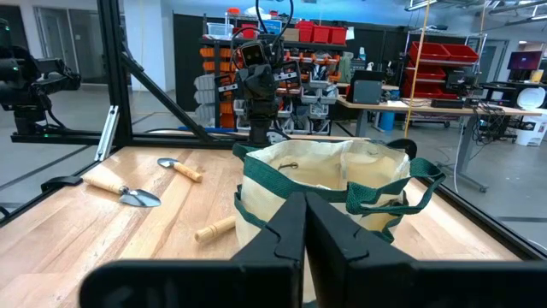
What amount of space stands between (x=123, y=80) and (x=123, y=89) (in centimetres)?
2.2

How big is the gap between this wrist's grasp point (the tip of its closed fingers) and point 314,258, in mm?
27

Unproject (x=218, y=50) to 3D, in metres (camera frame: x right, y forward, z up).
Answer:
(-0.548, 2.707, 1.033)

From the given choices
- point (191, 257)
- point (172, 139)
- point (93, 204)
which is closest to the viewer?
point (191, 257)

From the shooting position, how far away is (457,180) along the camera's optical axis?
284.2 cm

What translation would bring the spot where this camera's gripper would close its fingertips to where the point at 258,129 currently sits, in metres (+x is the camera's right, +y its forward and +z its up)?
(-0.052, 0.637, 0.087)

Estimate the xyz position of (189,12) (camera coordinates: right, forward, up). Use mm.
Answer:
(-1213, 3922, 2041)

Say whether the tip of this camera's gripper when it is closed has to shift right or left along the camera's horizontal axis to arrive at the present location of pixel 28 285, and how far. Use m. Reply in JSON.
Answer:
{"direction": "left", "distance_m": 0.277}

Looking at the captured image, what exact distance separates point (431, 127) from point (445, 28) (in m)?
1.656

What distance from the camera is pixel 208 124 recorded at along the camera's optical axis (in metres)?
3.160

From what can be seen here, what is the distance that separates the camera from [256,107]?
70.8 centimetres

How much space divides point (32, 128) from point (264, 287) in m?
0.953

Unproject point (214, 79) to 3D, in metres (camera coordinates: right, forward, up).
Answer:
(-0.643, 2.957, 0.806)

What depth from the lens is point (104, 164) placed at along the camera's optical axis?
2.054 ft

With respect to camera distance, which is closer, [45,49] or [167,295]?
[167,295]

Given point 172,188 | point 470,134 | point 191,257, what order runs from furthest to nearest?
point 470,134, point 172,188, point 191,257

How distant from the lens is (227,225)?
0.399 meters

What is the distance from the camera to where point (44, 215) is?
42.4 centimetres

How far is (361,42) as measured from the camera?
464.3 centimetres

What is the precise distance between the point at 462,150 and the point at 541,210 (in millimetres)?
788

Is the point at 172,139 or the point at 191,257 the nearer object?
the point at 191,257

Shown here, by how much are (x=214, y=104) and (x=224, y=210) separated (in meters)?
2.748

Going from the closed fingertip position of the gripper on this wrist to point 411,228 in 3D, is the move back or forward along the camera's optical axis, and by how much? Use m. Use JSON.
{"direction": "forward", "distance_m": 0.330}

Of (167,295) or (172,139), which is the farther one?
(172,139)

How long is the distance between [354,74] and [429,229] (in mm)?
2074

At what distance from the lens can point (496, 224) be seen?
0.429 metres

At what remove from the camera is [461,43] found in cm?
451.6
